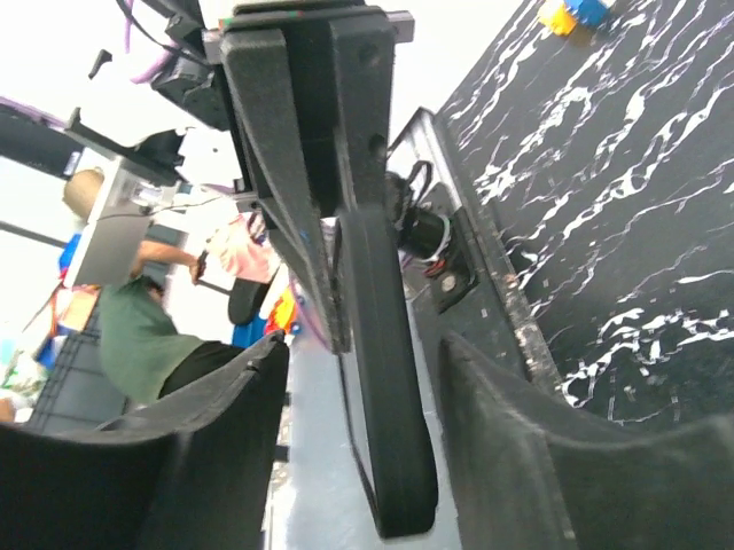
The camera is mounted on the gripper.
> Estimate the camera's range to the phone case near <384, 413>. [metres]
0.094 metres
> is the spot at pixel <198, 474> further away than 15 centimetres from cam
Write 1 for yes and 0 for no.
0
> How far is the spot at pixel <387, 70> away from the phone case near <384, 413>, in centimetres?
12.4 centimetres
